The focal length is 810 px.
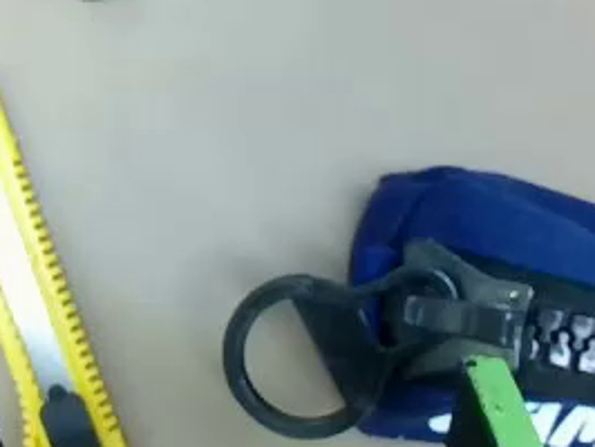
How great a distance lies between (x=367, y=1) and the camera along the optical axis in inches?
10.46

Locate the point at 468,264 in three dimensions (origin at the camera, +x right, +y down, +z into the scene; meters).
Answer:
(0.041, 0.010, 0.193)

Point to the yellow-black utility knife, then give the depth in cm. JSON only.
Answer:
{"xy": [21, 300], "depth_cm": 23.0}

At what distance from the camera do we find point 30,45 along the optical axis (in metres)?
0.24

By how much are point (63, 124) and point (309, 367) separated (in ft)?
0.35

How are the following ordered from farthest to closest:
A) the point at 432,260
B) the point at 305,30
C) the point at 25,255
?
the point at 305,30 → the point at 25,255 → the point at 432,260

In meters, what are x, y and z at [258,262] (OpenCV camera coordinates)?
(-0.012, 0.012, 0.251)

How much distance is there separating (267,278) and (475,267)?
3.10 inches

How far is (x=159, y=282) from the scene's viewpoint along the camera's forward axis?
24.3cm

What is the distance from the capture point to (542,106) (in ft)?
0.92

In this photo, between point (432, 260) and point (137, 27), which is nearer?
point (432, 260)

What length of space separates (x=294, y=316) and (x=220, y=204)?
4.2cm

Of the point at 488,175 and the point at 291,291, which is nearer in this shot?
the point at 291,291

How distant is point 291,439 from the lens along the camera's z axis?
0.818 ft

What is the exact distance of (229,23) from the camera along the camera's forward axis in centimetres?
25.3

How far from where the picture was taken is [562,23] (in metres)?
0.29

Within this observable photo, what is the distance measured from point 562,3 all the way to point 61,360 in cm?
21.5

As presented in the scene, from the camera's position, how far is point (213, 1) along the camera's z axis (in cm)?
25.2
